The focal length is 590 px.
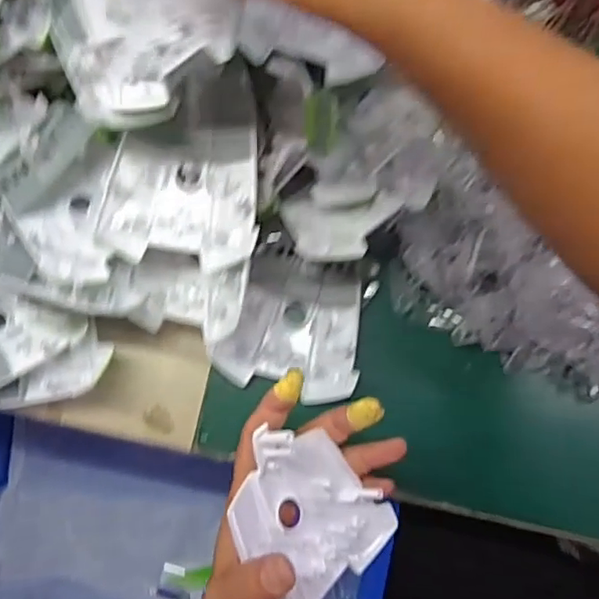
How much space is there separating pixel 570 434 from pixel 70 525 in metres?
0.629

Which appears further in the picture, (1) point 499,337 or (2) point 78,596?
(2) point 78,596

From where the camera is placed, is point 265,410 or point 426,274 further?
point 426,274

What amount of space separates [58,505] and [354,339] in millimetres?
564

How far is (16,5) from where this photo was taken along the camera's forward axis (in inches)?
14.37

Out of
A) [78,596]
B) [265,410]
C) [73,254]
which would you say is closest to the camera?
[265,410]

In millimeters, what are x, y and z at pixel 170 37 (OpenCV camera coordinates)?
(-65, -129, 302)

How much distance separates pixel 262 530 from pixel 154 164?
8.92 inches

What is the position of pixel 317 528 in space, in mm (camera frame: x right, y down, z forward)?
(10, 128, 323)

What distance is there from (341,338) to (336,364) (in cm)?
1.8

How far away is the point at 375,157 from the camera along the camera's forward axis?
15.29 inches

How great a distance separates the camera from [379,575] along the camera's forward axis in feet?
1.460

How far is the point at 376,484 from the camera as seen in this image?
33.2cm

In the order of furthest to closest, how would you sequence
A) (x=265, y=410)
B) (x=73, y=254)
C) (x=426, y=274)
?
(x=426, y=274) → (x=73, y=254) → (x=265, y=410)

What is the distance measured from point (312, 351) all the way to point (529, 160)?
8.45 inches

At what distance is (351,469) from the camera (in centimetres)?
33.5

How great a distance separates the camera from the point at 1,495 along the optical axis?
747mm

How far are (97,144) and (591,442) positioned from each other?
1.321ft

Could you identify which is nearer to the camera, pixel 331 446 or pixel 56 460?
pixel 331 446

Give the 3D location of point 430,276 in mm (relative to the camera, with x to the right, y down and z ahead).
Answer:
(85, -14, 408)

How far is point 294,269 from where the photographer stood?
42.9cm

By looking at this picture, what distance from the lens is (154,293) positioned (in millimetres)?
403

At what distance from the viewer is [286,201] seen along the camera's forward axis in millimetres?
406
